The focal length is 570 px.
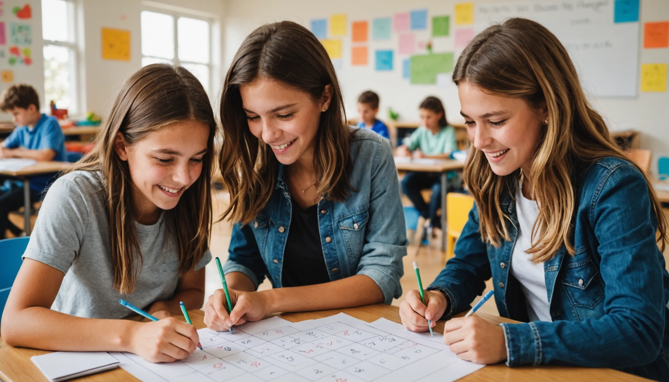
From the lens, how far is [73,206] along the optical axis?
1141 millimetres

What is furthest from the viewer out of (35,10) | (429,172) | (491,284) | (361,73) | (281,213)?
(361,73)

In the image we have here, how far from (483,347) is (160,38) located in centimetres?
744

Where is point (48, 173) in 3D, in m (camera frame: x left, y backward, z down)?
(1.91, -3.78, -0.12)

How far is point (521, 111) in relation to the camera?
1.08 m

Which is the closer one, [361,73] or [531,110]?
[531,110]

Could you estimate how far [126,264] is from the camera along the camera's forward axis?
4.02ft

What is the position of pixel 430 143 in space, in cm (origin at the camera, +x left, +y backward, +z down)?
(-89, -522, -43)

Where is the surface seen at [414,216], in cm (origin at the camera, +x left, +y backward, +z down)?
(-65, -465, 21)

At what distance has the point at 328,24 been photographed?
7426 millimetres

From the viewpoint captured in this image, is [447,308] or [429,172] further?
[429,172]

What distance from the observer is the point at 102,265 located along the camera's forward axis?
3.98 feet

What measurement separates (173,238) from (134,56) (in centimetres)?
632

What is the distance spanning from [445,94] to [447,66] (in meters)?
0.32

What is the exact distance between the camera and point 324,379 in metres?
0.84

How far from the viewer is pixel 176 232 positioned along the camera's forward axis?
1354 millimetres

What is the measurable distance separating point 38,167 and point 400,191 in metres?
3.03

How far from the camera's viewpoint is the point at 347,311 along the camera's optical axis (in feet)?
3.84

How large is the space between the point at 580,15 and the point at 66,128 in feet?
17.7

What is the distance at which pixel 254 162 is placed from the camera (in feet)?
4.66

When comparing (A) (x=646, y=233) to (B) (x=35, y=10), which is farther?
(B) (x=35, y=10)

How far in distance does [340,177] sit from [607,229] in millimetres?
598

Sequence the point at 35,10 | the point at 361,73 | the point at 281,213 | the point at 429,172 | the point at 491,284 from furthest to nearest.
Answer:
1. the point at 361,73
2. the point at 35,10
3. the point at 429,172
4. the point at 491,284
5. the point at 281,213
